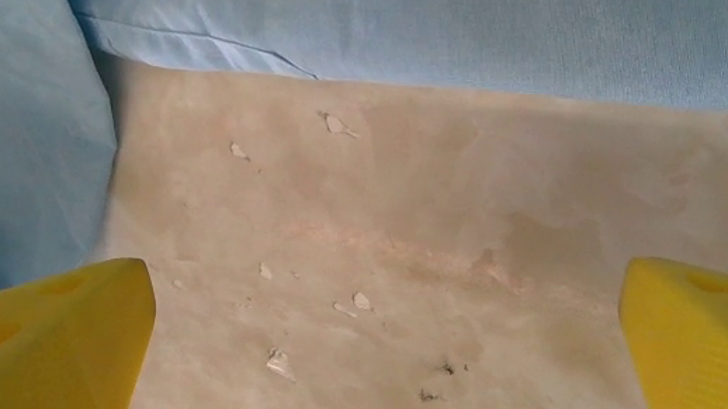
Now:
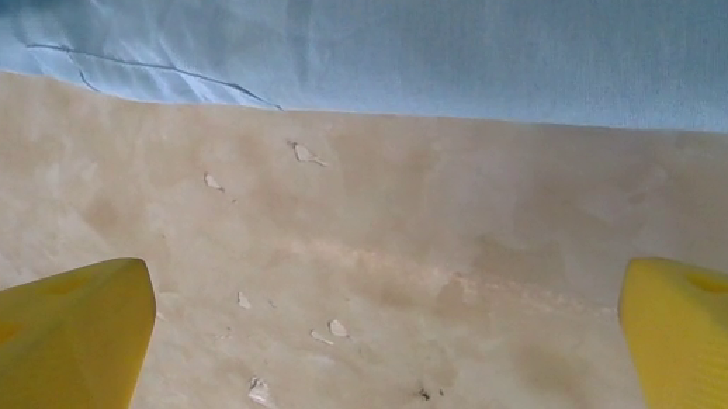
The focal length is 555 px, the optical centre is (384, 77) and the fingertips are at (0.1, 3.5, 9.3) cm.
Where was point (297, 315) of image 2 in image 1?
[320, 287]
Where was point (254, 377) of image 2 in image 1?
[273, 347]
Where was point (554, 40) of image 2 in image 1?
[611, 15]
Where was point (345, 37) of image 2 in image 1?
[391, 6]
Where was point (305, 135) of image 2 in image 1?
[338, 106]
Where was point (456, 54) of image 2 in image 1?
[507, 26]
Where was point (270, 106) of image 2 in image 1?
[306, 74]
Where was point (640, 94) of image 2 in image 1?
[697, 74]
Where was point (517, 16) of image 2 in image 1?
out of view
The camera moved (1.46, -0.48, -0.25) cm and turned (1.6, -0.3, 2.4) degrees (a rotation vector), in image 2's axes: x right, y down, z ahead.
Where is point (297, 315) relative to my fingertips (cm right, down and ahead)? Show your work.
Match in image 1: (320, 287)
Lens distortion: small
Without the rotation = (320, 287) rotated by (-1.6, 0.3, -2.4) degrees = (332, 307)
Shift in x = 332 - 297 = 35 px
Pixels from centre = 332 - 384 = -52 px
Depth = (focal length * move right - pixels from centre * move ahead) / shift = (555 * 1.46 - (-52) * (-0.25)) / 35 = (810.3 - 13) / 35 = 797.3 / 35 = 22.8 cm
Right of the camera = (x - centre x) * depth / focal length = (297 - 384) * 22.8 / 555 = -3.6 cm
Down from the camera = (y - centre y) * depth / focal length = (315 - 77) * 22.8 / 555 = 9.8 cm
Offset = (right, down, depth) - fingertips = (-3.6, 9.8, 22.8) - (0.1, 3.5, 9.3) = (-3.7, 6.3, 13.5) cm
Would the fingertips close on that exact spot? no
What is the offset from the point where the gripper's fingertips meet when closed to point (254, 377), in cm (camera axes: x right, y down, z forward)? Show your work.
Match in image 1: (273, 347)
Lens distortion: small
Without the rotation = (273, 347) rotated by (-1.6, 0.3, -2.4) degrees = (286, 371)
Shift in x = 286 - 254 = 32 px
Pixels from centre = 286 - 384 = -98 px
Depth = (focal length * move right - pixels from centre * move ahead) / shift = (555 * 1.46 - (-98) * (-0.25)) / 32 = (810.3 - 24.5) / 32 = 785.8 / 32 = 24.6 cm
Right of the camera ~ -5.8 cm
Down from the camera ~ 13.5 cm
Offset = (right, down, depth) - fingertips = (-5.8, 13.5, 24.6) - (0.1, 3.5, 9.3) = (-5.9, 10.0, 15.3) cm
Would the fingertips close on that exact spot? no
